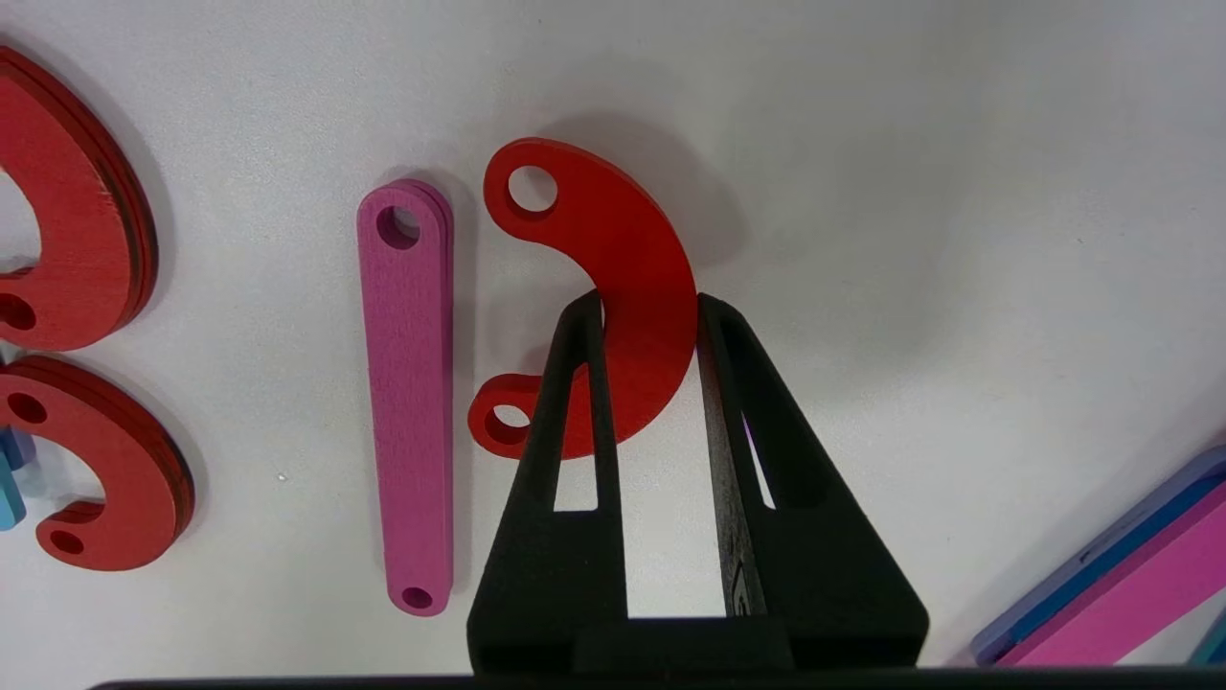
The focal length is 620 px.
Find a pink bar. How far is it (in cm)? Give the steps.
Pixel: (411, 382)
Edge pixels: (371, 397), (452, 397)
Apparent span = 452 - 371 = 81 px
True span ~ 1.9 cm
Depth = focal length * true span / apparent span = 620 * 1.9 / 81 = 14.5 cm
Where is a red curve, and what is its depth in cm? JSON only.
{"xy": [622, 288], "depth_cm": 12.1}
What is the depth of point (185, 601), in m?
0.201
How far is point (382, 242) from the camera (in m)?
0.128
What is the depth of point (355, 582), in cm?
18.8
